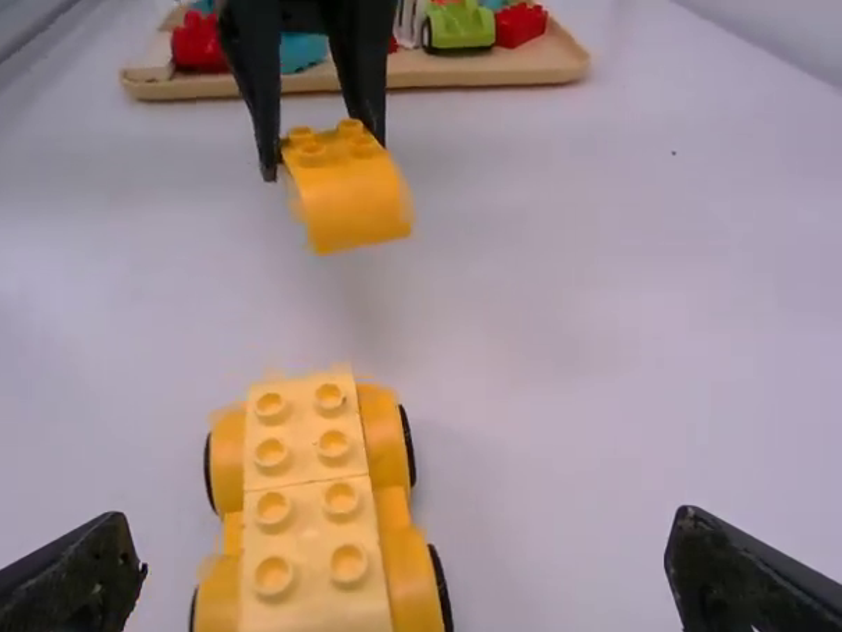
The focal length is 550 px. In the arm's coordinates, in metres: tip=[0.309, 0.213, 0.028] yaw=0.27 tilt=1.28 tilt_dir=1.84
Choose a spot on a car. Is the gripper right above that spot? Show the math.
Car: at (318, 529)
Going straight down, the gripper lands at: (402, 618)
Offset right in the picture: about -0.020 m
Offset up in the picture: about 0.018 m
Picture right, in the arm's axes = (cos(yaw), sin(yaw)) = (cos(0.27), sin(0.27)) = (0.964, 0.267)
Picture up, in the arm's axes = (-sin(yaw), cos(yaw)) = (-0.267, 0.964)
Move = offset right * picture right + offset up * picture up = -0.020 * (0.964, 0.267) + 0.018 * (-0.267, 0.964) = (-0.024, 0.012) m
New position = tip + move = (0.309, 0.213) + (-0.024, 0.012) = (0.285, 0.225) m
Length of the move = sqrt((-0.024)^2 + 0.012^2) = 0.027 m
Lined up (within 0.02 m)? 0.027 >= 0.02, so no
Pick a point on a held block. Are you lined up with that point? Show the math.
Held block: at (348, 195)
Going straight down, the gripper lands at: (402, 618)
Offset right in the picture: about -0.017 m
Offset up in the picture: about 0.105 m
Picture right, in the arm's axes = (cos(yaw), sin(yaw)) = (cos(0.27), sin(0.27)) = (0.964, 0.267)
Picture up, in the arm's axes = (-sin(yaw), cos(yaw)) = (-0.267, 0.964)
Move = offset right * picture right + offset up * picture up = -0.017 * (0.964, 0.267) + 0.105 * (-0.267, 0.964) = (-0.044, 0.097) m
New position = tip + move = (0.309, 0.213) + (-0.044, 0.097) = (0.265, 0.310) m
Length of the move = sqrt((-0.044)^2 + 0.097^2) = 0.107 m
Lined up (within 0.02 m)? 0.107 >= 0.02, so no
